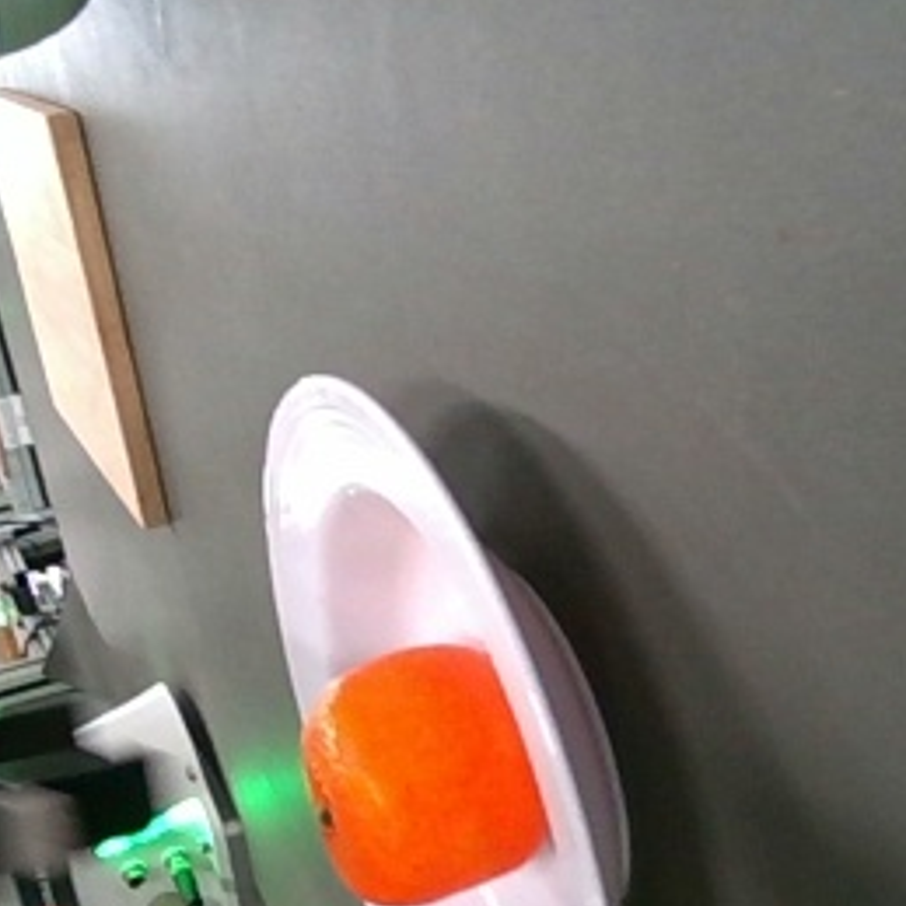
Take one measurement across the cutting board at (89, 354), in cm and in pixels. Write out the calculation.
Actual span ≈ 24.9 cm
Opposite edges: (24, 97), (130, 514)
Span in pixels = sqrt((130 - 24)^2 + (514 - 97)^2) = 430 px
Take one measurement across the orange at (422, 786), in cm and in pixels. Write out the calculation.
Actual span ≈ 6.0 cm
Opposite edges: (380, 657), (457, 890)
Span in pixels = sqrt((457 - 380)^2 + (890 - 657)^2) = 245 px
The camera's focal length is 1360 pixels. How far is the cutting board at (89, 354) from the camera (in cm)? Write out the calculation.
Distance from the camera = focal length * actual span / span in pixels = 1360 * 24.9 / 430 = 78.8 cm
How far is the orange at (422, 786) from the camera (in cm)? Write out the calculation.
Distance from the camera = focal length * actual span / span in pixels = 1360 * 6.0 / 245 = 33.3 cm
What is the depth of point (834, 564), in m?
0.220
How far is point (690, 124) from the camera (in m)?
0.222
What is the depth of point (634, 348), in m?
0.258
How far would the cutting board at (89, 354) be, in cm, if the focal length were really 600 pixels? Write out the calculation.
Distance from the camera = focal length * actual span / span in pixels = 600 * 24.9 / 430 = 34.7 cm
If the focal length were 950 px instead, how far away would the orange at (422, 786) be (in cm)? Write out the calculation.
Distance from the camera = focal length * actual span / span in pixels = 950 * 6.0 / 245 = 23.3 cm
